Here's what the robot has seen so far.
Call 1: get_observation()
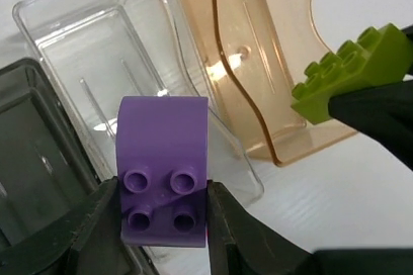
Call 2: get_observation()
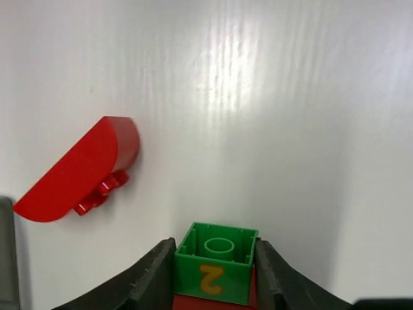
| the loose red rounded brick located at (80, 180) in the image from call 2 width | 0.027 meters. |
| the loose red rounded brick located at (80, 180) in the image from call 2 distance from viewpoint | 0.150 meters. |
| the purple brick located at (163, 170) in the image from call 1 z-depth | 0.135 meters. |
